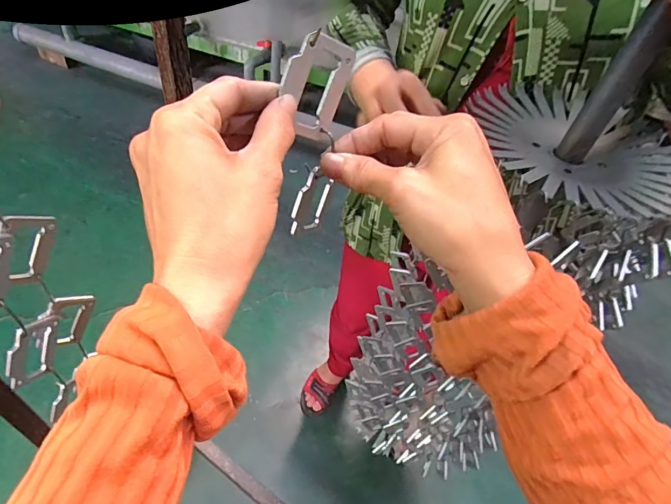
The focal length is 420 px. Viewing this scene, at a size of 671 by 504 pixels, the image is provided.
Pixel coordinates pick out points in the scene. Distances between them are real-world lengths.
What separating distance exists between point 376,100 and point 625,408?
337 mm

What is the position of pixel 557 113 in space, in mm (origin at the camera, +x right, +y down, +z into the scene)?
(229, -146, 464)

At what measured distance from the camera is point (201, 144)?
167 millimetres

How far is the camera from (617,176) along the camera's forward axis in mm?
408

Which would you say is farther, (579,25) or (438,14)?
(438,14)

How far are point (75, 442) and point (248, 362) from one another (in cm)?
131.4

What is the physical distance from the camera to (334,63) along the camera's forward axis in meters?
0.227

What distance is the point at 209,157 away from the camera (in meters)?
0.168

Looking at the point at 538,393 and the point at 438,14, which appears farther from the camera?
the point at 438,14

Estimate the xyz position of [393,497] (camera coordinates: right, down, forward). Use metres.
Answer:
(0.153, 0.678, 1.170)

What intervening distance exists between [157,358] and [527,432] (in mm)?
195

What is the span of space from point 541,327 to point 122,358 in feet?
0.582

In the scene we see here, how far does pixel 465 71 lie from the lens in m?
0.498

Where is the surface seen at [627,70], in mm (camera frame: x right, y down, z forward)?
(227, -143, 355)

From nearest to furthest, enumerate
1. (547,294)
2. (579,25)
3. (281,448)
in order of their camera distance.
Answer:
1. (547,294)
2. (579,25)
3. (281,448)

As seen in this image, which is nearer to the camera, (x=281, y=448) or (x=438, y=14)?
(x=438, y=14)

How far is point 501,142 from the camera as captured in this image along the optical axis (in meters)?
0.406

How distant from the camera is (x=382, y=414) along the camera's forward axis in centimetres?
74.1

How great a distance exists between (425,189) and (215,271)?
10.9cm

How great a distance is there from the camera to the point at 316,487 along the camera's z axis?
121.5 cm

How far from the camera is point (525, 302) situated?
0.198 m

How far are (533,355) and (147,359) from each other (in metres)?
0.168

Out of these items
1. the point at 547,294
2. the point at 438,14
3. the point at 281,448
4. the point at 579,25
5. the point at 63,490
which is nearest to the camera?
the point at 63,490
